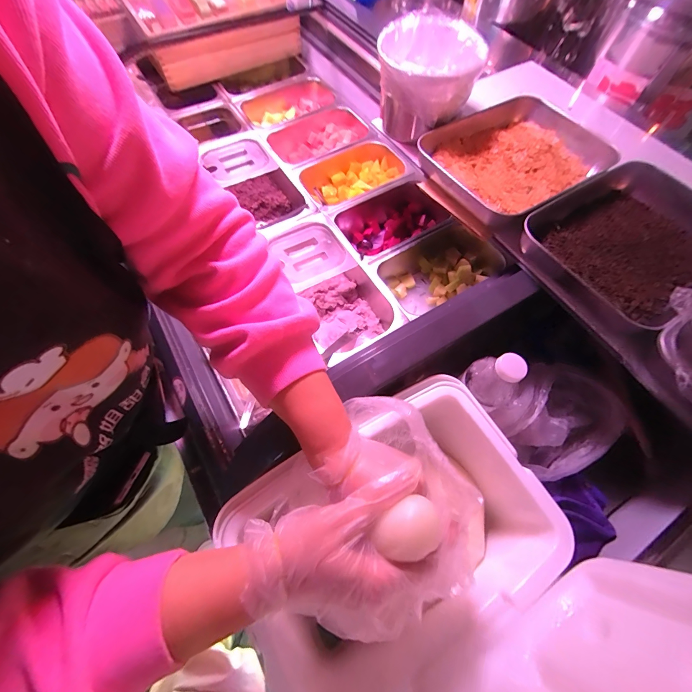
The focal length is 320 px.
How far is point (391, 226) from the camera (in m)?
0.691
